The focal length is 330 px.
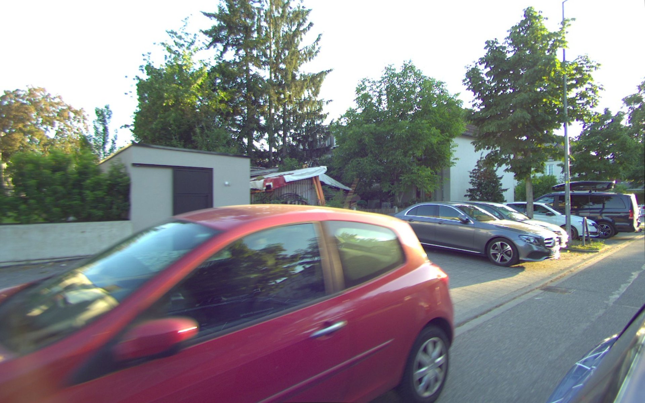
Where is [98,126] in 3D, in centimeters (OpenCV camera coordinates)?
(-1096, -342, 1664)

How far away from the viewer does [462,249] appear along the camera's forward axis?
882cm

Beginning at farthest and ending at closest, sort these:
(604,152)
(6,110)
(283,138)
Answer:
(6,110)
(283,138)
(604,152)

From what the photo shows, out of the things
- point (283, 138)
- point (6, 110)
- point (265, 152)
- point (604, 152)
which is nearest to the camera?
point (604, 152)

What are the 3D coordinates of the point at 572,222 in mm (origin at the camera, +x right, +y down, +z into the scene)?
(9974, 918, 13050)

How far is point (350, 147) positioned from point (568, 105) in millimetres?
9867

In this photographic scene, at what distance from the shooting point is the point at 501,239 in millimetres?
7982

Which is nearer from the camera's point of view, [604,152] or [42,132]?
[604,152]

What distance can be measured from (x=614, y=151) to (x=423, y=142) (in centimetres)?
1227

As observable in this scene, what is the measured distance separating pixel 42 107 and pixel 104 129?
39.2m

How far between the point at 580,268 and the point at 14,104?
57.1 metres

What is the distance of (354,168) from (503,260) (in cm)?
1045

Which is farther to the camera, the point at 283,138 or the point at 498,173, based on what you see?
the point at 283,138

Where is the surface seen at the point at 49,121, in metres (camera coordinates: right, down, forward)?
(-35.87, -9.86, 44.54)

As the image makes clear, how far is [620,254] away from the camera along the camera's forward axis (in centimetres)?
950

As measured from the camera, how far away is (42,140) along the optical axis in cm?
4396

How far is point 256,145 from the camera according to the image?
27699mm

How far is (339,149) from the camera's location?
19824mm

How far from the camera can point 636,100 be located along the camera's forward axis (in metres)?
42.2

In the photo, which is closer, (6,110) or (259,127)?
(259,127)

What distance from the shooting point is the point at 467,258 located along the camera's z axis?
8647 millimetres

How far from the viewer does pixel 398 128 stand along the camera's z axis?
55.5 ft

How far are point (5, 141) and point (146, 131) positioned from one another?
3844 cm
